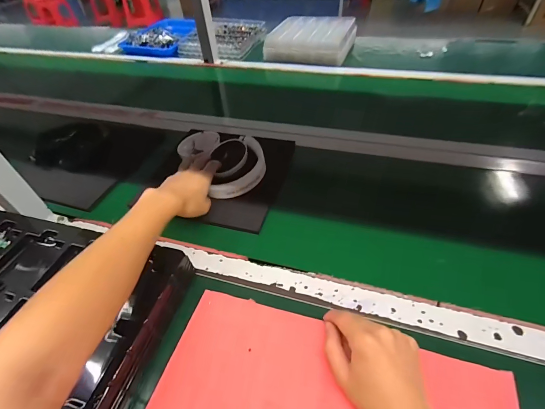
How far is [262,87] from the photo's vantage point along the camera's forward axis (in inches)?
41.99

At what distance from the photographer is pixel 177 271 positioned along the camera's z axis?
0.400 meters

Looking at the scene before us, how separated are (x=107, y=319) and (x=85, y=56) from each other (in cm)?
116.1

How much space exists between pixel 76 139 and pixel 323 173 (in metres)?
0.552

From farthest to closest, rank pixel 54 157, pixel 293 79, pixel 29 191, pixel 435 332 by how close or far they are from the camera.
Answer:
1. pixel 293 79
2. pixel 54 157
3. pixel 29 191
4. pixel 435 332

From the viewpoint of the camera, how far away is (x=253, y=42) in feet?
3.545

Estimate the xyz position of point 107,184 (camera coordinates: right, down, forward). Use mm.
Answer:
(-326, -40, 588)

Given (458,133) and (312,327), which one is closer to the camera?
(312,327)

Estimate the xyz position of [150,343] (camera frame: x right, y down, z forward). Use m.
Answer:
(-0.151, 0.172, 0.368)

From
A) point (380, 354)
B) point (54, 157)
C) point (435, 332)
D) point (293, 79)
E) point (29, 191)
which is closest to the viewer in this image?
point (380, 354)

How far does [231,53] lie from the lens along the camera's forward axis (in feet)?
3.303

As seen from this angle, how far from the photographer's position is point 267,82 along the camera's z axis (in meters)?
1.054

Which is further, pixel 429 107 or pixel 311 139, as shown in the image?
pixel 429 107

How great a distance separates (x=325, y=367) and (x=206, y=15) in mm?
1008

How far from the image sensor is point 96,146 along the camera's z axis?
660 millimetres

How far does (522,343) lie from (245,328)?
0.329 m

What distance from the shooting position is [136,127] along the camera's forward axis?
0.700 metres

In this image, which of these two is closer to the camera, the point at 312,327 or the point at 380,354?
the point at 380,354

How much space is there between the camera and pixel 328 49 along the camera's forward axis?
0.922 meters

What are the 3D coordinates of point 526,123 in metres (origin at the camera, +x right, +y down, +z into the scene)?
(0.592, -0.189, 0.695)

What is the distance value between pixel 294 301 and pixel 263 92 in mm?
858

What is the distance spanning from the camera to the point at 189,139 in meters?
0.630

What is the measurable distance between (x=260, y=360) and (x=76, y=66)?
4.070ft
